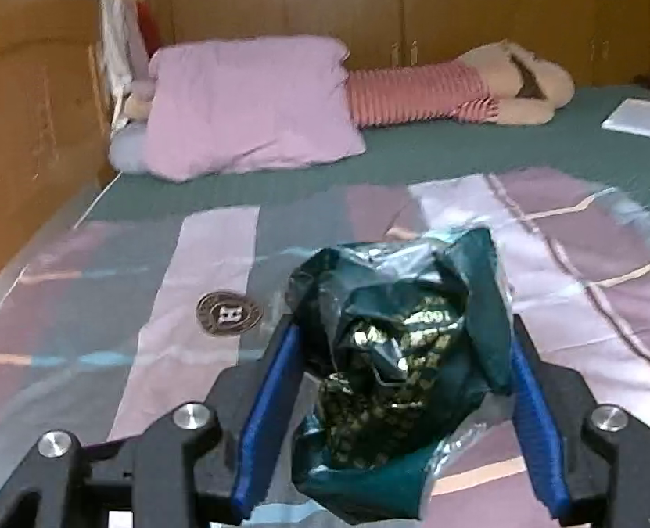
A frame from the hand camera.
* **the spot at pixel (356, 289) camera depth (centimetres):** 10.9
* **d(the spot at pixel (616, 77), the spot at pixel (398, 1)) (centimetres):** 92.9
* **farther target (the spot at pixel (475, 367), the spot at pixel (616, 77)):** spot at pixel (616, 77)
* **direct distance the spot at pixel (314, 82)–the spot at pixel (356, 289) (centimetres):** 109.9
